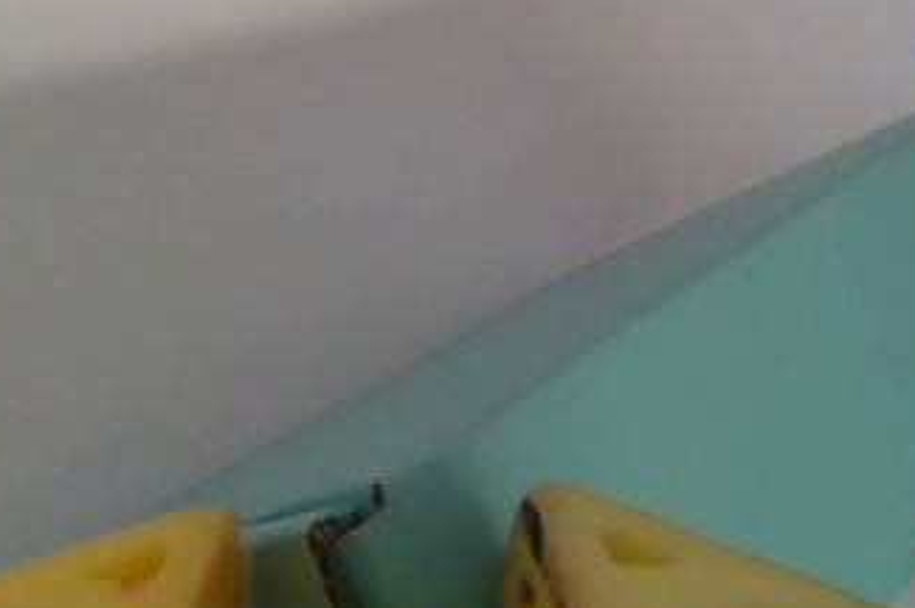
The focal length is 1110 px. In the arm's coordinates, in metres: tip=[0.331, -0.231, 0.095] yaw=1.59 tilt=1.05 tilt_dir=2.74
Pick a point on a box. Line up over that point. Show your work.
Box: at (764, 378)
Where the gripper would land: (382, 561)
Error right in the picture ≈ 0.046 m
Error up in the picture ≈ 0.020 m
Picture right, in the arm's axes = (cos(yaw), sin(yaw)) = (cos(1.59), sin(1.59)) = (-0.019, 1.000)
Picture up, in the arm's axes = (-sin(yaw), cos(yaw)) = (-1.000, -0.019)
Move = error right × picture right + error up × picture up = 0.046 × (-0.019, 1.000) + 0.020 × (-1.000, -0.019) = (-0.021, 0.046) m
Goal = tip + move = (0.331, -0.231) + (-0.021, 0.046) = (0.310, -0.185) m
Distance to move = √((-0.021)² + 0.046²) = 0.051 m
Lined up before moving (within 0.02 m)? 0.051 ≥ 0.02, so no
